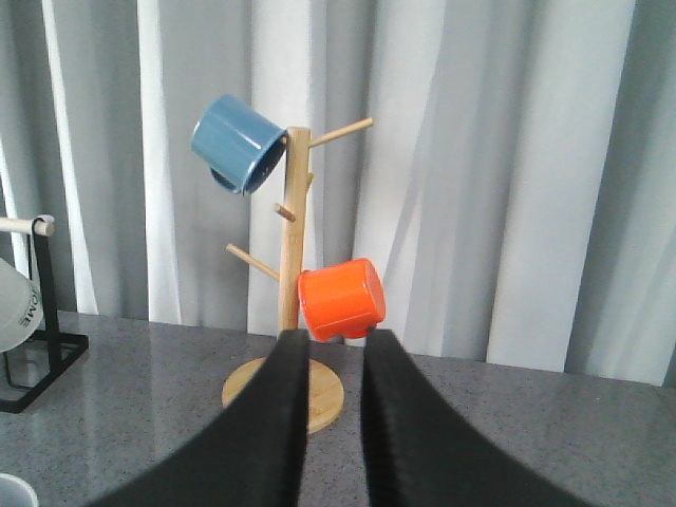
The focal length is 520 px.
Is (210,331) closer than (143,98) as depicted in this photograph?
No

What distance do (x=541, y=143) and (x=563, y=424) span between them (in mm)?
303

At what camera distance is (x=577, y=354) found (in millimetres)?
664

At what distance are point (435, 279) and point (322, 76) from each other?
278 millimetres

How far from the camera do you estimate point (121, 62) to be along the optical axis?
2.100ft

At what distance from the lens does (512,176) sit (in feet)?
1.961

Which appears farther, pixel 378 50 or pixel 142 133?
pixel 142 133

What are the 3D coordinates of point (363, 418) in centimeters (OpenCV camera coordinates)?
(0.6, 3.7, 10.8)

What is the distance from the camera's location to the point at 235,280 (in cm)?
70.9

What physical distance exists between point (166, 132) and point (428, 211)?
323 mm

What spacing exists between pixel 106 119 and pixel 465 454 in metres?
0.691

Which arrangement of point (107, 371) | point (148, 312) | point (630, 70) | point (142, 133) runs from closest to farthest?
1. point (630, 70)
2. point (107, 371)
3. point (142, 133)
4. point (148, 312)

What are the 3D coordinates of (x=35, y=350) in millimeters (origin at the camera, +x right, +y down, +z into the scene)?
(-349, 127, 612)

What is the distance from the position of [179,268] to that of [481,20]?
0.462 m

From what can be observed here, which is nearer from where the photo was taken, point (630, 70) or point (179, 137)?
point (630, 70)

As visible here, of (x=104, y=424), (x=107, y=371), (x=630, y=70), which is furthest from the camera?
(x=107, y=371)

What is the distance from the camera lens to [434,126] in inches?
22.56

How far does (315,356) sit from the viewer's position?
0.655 m

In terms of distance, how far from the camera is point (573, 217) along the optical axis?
578 mm

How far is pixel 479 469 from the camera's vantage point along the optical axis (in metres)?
0.064

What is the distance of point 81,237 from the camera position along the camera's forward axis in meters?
0.679

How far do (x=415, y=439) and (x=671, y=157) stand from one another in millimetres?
604

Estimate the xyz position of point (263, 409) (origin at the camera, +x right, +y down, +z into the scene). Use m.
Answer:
(-0.011, 0.026, 0.079)
